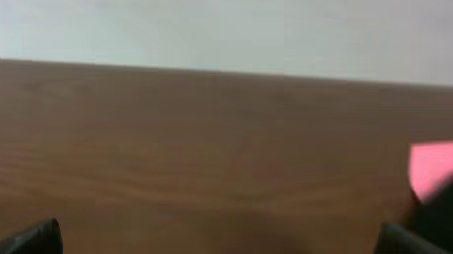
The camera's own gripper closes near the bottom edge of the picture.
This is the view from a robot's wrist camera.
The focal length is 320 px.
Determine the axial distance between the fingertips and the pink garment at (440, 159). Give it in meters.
0.285 meters or so.
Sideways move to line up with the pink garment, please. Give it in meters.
Maybe 0.285 meters right.
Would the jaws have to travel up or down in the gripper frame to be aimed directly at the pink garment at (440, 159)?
The gripper should go down.
